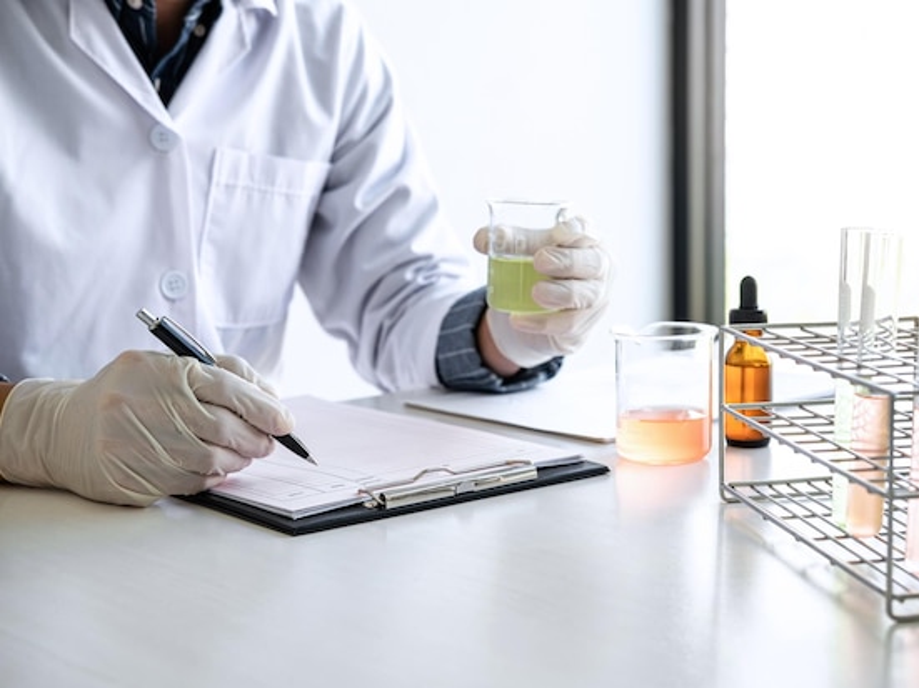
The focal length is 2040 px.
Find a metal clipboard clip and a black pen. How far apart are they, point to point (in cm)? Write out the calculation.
Metal clipboard clip: pixel (446, 483), depth ≈ 109.9 cm
Black pen: pixel (200, 353), depth ≈ 113.3 cm
Gap across the image ≈ 15.4 cm
Depth gap = 113.3 - 109.9 = 3.4 cm
Total distance = sqrt(gap across the image^2 + depth gap^2) = sqrt(15.4^2 + 3.4^2) = 15.8 cm
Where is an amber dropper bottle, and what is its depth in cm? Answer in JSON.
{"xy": [748, 370], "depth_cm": 121.1}
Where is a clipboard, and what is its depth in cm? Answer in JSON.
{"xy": [411, 497], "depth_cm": 108.8}
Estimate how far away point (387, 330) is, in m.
1.572
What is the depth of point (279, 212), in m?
1.525
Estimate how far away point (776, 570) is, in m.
0.983
